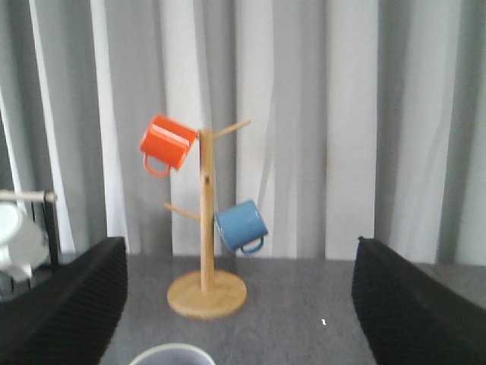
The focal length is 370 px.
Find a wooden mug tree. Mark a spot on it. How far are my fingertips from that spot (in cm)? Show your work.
Where the fingertips would meet: pixel (250, 276), depth ~ 11.7 cm
Wooden mug tree: pixel (208, 293), depth ~ 63.5 cm
Ahead = object depth - fingertip depth = 63.5 - 11.7 = 51.8 cm
Right of the fingertips ~ -5.7 cm
Down from the fingertips ~ 17.0 cm
Total distance = sqrt(ahead**2 + right**2 + down**2) = sqrt(51.8**2 + (-5.7)**2 + 17.0**2) = 54.8 cm
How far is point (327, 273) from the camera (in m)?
0.719
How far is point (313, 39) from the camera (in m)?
0.658
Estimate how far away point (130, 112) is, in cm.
73.6
